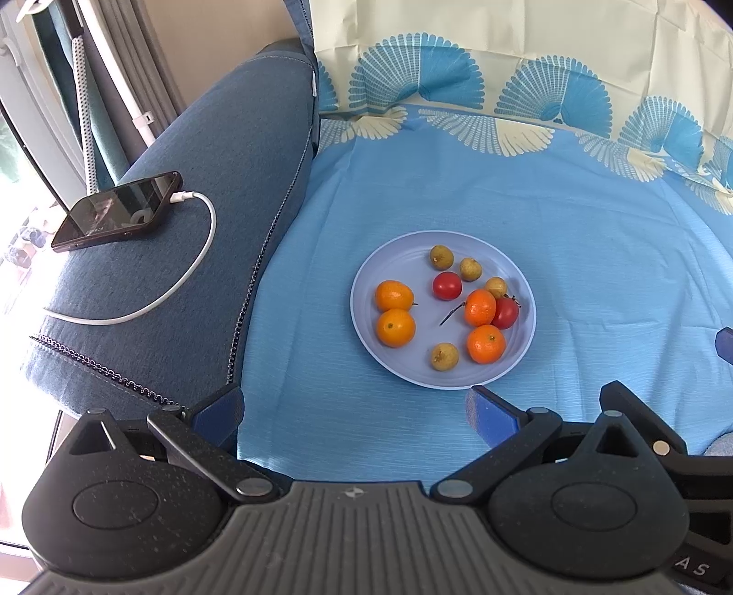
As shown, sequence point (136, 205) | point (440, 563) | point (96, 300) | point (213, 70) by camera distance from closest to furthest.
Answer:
point (440, 563) → point (96, 300) → point (136, 205) → point (213, 70)

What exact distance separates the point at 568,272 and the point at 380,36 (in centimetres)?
49.3

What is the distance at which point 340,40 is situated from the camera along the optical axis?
1.517 ft

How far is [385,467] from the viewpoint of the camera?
272mm

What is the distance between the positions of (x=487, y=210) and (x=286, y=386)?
1.123ft

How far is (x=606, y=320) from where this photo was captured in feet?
1.058

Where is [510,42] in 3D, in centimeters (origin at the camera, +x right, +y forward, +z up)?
(27.3, 42.4, 47.0)

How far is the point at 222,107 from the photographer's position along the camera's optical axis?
0.380 meters

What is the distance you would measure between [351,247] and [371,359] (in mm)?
150

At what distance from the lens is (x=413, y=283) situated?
367mm

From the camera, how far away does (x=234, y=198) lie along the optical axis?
32.5 cm

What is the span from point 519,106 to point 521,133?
6.6cm

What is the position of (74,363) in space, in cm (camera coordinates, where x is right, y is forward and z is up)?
(-20.8, 18.4, -4.2)

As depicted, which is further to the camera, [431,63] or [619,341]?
[431,63]

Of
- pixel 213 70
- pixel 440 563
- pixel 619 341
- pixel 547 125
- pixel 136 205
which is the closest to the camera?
pixel 440 563

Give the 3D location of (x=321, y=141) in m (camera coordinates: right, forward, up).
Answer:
(-0.064, 0.569, 0.302)

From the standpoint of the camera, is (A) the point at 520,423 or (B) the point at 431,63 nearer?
(A) the point at 520,423

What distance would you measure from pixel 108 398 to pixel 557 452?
25.4cm

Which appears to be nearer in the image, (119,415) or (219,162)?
(119,415)

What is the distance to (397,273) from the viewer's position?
0.374 meters

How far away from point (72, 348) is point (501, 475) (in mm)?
276

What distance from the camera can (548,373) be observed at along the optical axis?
0.302 metres

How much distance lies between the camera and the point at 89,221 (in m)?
0.251
